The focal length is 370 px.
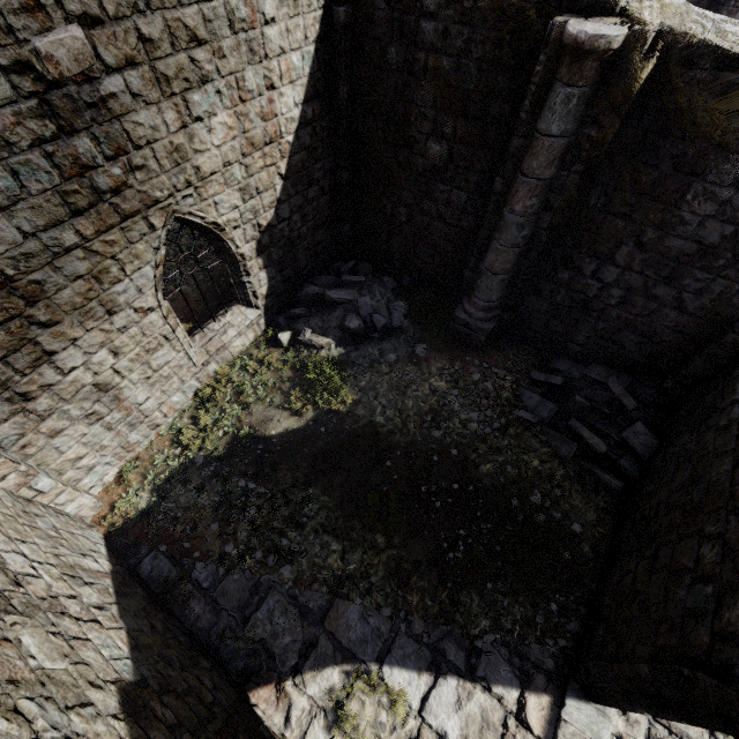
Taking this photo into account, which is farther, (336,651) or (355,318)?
(355,318)

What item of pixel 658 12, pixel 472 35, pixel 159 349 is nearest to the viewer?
pixel 658 12

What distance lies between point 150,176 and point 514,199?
6.01m

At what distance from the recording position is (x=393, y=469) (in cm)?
783

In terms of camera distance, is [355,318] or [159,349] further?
[355,318]

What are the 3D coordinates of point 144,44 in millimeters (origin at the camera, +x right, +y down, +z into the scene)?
(-2811, -4069, 4625)

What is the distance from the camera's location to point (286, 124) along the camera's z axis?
7.03 m

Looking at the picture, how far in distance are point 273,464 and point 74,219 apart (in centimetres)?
532

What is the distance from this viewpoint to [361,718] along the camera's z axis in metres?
5.64

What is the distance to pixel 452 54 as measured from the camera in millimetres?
6301

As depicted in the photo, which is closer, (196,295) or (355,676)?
(355,676)

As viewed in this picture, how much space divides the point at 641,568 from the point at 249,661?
6426mm

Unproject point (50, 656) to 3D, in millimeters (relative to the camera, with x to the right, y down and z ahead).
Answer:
(-2661, 2392, 3080)

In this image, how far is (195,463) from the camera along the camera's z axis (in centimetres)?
787

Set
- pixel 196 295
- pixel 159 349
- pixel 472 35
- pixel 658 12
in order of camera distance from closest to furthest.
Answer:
pixel 658 12 < pixel 472 35 < pixel 159 349 < pixel 196 295

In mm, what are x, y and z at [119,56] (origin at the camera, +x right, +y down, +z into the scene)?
(-3026, -3795, 4473)

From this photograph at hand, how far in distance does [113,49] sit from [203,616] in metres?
8.31

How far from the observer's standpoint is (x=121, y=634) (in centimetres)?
450

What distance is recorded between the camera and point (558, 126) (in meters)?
5.65

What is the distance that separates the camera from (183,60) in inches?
198

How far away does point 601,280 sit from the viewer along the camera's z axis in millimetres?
7375

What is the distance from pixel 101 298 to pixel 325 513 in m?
5.40

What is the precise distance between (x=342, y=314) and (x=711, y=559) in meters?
7.95
